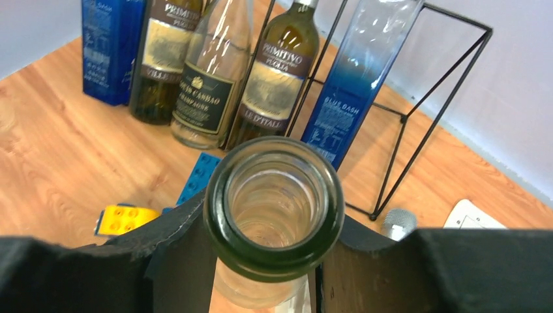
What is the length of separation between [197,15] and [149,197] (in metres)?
0.27

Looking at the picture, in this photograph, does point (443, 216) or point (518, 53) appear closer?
point (518, 53)

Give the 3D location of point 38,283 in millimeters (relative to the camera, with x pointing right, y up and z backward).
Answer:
(-32, -17, -37)

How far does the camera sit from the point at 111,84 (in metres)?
0.41

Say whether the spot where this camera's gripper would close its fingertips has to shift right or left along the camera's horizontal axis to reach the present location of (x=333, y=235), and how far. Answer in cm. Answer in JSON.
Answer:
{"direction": "right", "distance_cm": 2.3}

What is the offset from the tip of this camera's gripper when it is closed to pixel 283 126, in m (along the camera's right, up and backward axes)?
(0.019, 0.057, -0.227)

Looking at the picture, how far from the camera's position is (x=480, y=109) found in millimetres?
470

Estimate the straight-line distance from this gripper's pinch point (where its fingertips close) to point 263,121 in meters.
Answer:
0.23

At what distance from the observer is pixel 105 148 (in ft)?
1.44

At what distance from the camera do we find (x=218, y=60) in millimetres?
352

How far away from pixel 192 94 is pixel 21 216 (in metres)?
0.30

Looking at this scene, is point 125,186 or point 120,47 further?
point 125,186

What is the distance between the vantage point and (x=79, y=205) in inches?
15.79

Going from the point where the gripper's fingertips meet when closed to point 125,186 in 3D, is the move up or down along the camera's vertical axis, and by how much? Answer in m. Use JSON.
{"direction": "down", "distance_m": 0.030}

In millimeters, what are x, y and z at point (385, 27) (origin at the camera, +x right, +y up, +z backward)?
(119, 137, -297)

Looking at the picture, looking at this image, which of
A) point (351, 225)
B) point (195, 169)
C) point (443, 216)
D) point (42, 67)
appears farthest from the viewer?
point (42, 67)

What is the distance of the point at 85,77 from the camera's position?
414mm

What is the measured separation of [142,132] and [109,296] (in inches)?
17.52

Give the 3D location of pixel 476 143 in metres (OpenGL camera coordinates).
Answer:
(0.378, 0.021, -0.517)

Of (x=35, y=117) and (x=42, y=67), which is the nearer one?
(x=35, y=117)

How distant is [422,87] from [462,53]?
0.10 meters

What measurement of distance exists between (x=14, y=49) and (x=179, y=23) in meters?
0.38

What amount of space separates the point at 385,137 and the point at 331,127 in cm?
19.0

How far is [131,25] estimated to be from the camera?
0.38m

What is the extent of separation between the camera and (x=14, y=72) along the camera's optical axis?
48.0 cm

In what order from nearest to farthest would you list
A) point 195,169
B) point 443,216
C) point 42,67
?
point 195,169, point 443,216, point 42,67

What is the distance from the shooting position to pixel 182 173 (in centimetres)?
43.3
